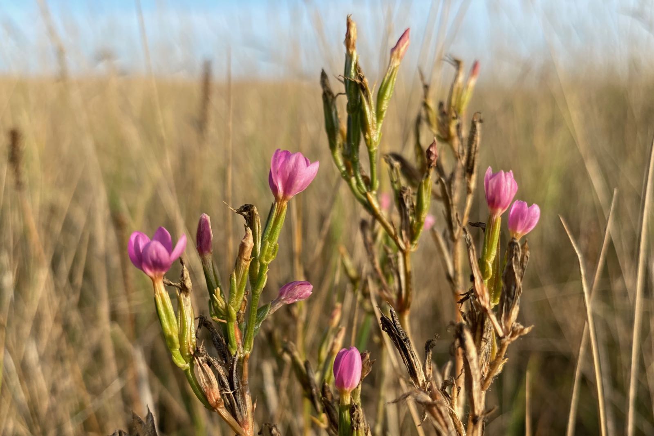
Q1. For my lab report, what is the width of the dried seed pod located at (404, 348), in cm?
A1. I'd say 0.2 cm.

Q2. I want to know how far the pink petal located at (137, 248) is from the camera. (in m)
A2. Its depth is about 0.106 m.

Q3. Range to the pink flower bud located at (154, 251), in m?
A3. Roughly 0.104 m from the viewpoint.

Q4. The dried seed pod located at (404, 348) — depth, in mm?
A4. It's roughly 106 mm from the lens.

